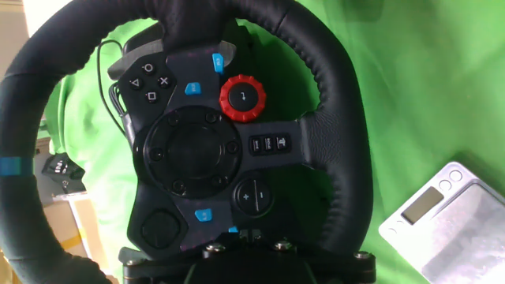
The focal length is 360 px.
Query: What's the minimum gripper opening that fits around the red round button (metres)?
Result: 0.034 m
